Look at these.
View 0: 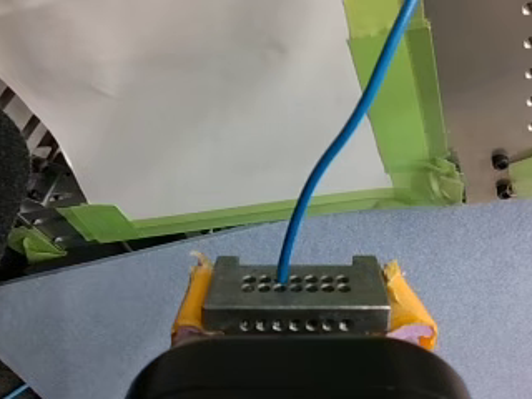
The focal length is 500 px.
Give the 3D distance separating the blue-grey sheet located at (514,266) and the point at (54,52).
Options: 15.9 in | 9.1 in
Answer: 15.9 in
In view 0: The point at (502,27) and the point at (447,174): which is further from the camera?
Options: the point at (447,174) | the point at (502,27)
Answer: the point at (447,174)
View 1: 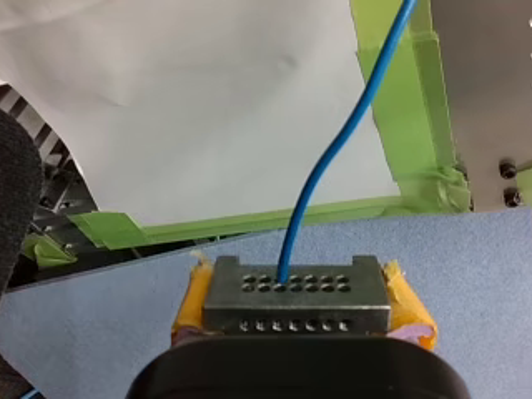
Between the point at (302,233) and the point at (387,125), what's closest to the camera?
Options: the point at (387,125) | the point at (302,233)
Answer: the point at (387,125)
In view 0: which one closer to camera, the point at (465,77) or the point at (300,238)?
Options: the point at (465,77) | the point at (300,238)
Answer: the point at (465,77)
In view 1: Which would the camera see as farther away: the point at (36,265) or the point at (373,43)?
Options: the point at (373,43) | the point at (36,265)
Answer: the point at (36,265)
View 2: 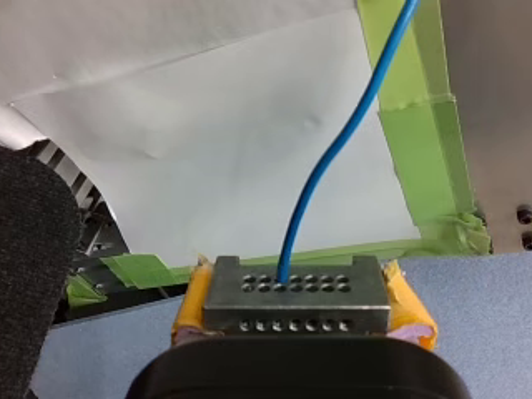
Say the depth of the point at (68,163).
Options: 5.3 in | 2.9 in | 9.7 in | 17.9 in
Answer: 17.9 in
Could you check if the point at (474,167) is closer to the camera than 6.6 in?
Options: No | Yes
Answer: No
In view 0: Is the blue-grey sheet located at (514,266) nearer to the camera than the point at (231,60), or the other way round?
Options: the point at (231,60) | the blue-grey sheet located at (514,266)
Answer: the point at (231,60)
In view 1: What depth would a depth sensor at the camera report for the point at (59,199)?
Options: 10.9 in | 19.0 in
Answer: 19.0 in
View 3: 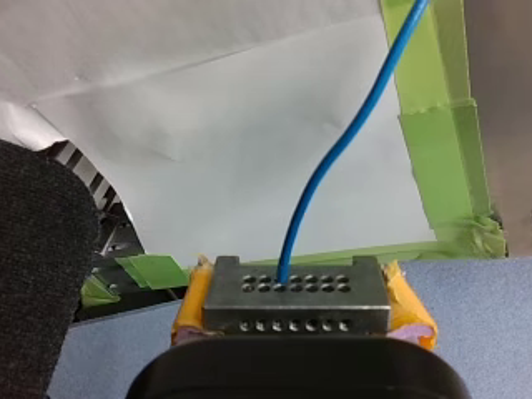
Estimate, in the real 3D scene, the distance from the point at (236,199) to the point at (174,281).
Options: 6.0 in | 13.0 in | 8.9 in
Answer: 6.0 in
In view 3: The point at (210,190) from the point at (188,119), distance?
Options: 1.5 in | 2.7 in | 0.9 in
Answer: 2.7 in
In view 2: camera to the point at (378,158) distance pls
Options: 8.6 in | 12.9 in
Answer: 12.9 in
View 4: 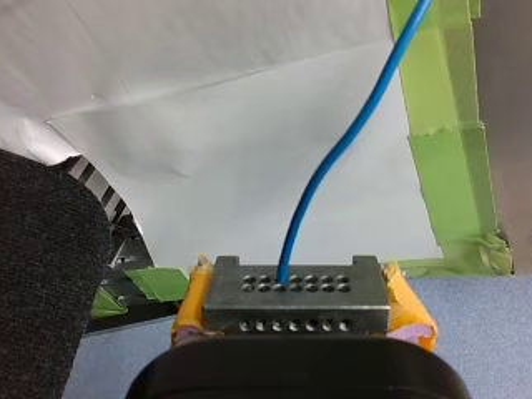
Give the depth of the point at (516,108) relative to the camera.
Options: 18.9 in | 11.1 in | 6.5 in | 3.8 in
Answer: 11.1 in
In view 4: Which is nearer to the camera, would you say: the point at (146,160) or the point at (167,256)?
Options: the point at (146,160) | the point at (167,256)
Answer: the point at (146,160)
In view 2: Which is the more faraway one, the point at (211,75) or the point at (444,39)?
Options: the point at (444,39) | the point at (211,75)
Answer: the point at (211,75)
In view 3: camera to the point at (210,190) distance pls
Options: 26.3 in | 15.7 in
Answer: 15.7 in
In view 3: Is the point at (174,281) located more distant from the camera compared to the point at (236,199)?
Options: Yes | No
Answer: Yes
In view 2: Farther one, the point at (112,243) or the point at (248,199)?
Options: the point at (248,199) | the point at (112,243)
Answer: the point at (112,243)
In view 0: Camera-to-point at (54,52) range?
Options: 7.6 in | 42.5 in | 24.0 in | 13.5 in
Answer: 13.5 in
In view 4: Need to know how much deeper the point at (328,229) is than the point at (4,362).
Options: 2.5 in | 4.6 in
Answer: 2.5 in
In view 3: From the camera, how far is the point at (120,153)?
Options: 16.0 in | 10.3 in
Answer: 16.0 in
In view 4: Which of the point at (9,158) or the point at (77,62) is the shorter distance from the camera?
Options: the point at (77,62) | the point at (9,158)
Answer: the point at (77,62)
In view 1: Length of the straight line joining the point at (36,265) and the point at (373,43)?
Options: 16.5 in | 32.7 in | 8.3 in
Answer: 16.5 in
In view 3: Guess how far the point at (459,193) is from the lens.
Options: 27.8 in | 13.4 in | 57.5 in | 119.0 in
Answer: 13.4 in
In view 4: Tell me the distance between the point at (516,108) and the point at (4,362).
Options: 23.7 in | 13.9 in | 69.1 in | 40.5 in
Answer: 13.9 in
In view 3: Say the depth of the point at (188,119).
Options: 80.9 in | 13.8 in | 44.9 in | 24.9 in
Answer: 13.8 in
